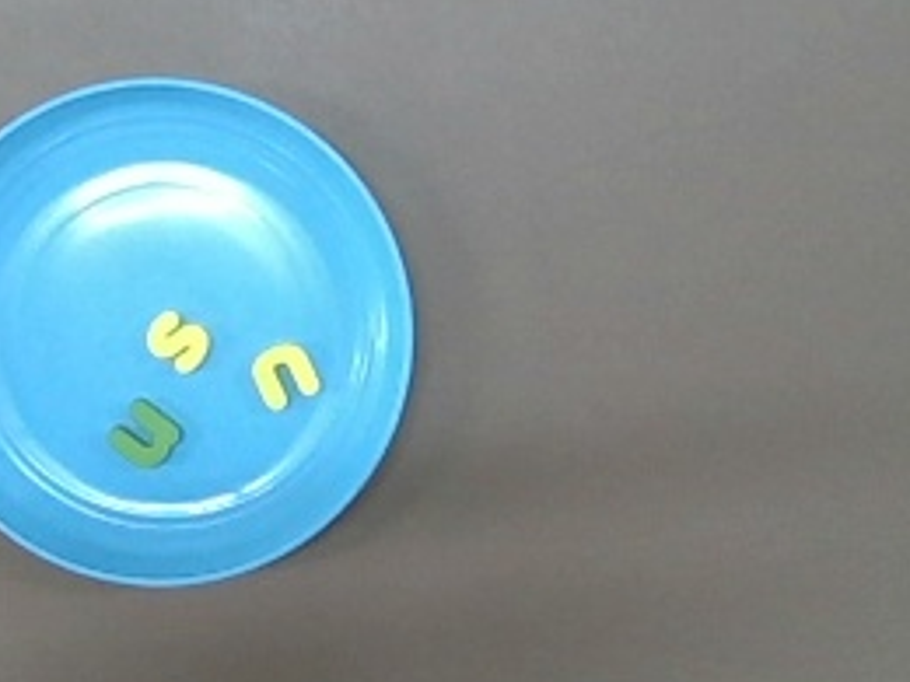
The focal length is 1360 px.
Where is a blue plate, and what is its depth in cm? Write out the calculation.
Pixel: (159, 299)
Edges: (157, 82), (157, 585)
Apparent size = 585 - 82 = 503 px
Physical size ≈ 19.7 cm
Depth = focal length · physical size / apparent size = 1360 · 19.7 / 503 = 53.3 cm
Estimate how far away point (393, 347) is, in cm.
52.6
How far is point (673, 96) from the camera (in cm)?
53.4
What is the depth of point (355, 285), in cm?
53.4
